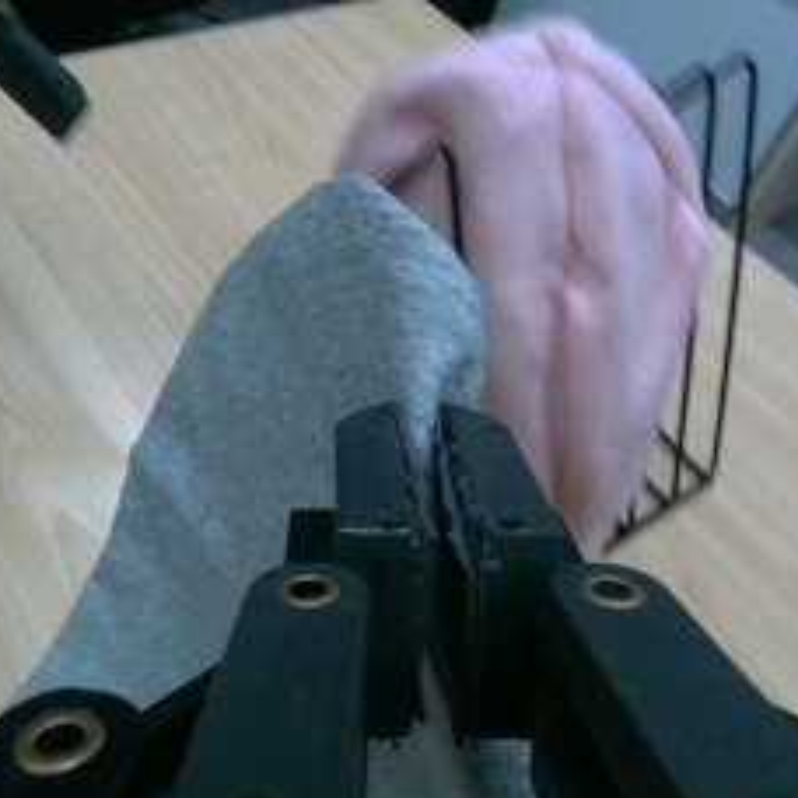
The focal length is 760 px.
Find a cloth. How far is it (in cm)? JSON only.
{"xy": [558, 127], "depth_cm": 22.4}
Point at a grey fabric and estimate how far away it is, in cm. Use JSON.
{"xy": [341, 323], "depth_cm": 13.2}
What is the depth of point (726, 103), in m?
1.385
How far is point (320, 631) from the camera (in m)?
0.064
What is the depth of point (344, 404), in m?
0.127
